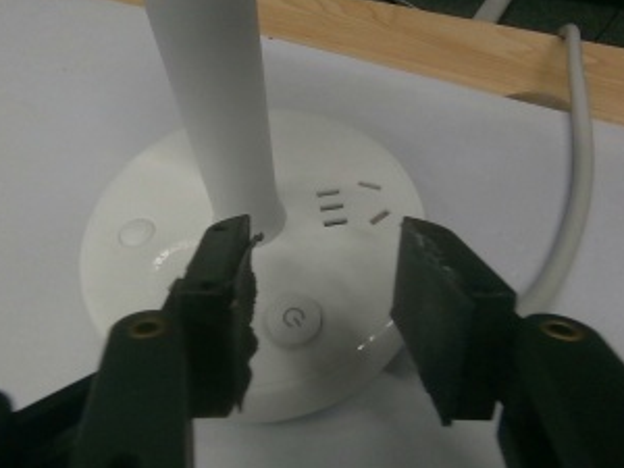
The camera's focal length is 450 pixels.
The estimated depth of the round power button at (296, 319) from the camera is 0.13 m.
Measured from the camera, the upright stem at (213, 96) is 0.10 m away.
Relative to the camera, point (560, 194) sits at a depth of 0.19 m.
The distance from the upright stem at (213, 96) to the round power button at (296, 319) is 0.06 m.
